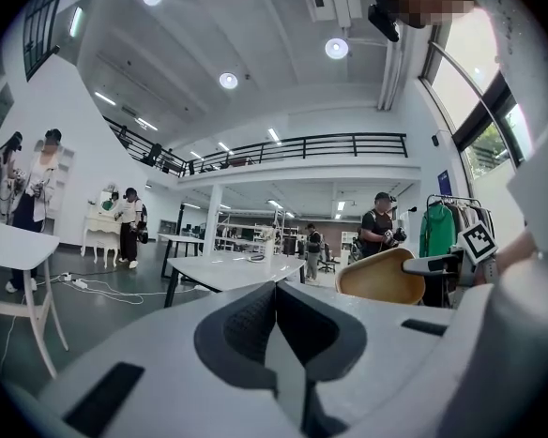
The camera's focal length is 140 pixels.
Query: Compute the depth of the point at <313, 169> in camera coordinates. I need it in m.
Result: 3.06 m
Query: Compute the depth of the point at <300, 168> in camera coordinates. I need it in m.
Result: 3.16 m
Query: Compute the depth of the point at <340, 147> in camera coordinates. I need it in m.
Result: 3.11 m
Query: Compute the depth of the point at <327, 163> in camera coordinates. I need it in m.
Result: 2.88 m
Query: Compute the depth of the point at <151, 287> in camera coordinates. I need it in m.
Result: 1.54 m
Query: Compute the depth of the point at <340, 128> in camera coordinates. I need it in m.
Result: 3.75 m
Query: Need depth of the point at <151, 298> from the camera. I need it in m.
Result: 1.31 m
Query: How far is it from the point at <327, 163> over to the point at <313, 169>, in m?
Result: 0.32 m
